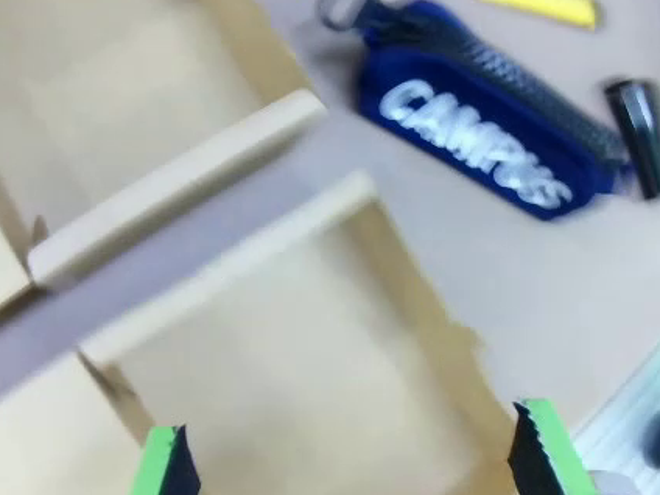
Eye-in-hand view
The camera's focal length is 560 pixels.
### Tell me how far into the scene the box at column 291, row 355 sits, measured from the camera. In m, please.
0.375m

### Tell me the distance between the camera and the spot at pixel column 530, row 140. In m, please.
0.385m

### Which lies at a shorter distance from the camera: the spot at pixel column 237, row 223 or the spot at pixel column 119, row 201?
The spot at pixel column 119, row 201

